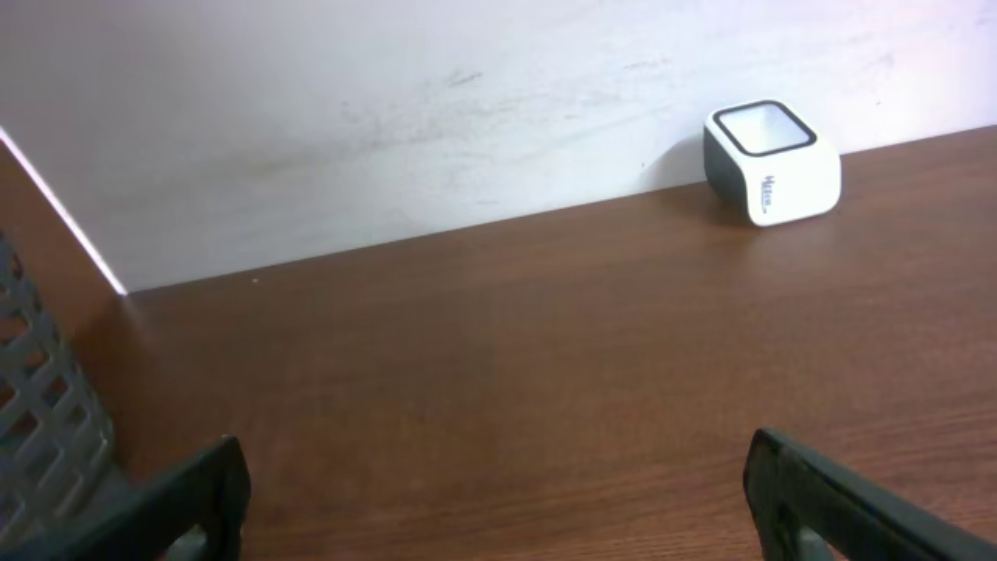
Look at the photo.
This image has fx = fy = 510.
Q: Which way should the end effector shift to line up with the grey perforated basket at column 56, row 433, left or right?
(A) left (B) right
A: (A) left
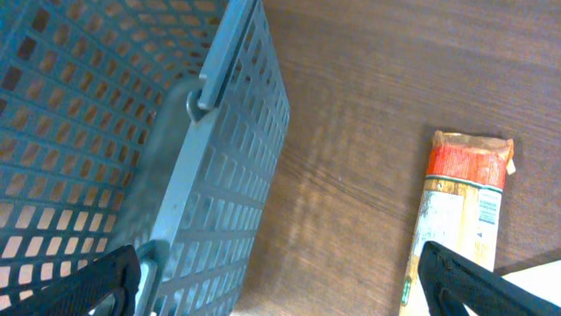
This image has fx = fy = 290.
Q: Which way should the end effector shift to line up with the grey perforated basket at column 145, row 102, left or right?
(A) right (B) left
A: (B) left
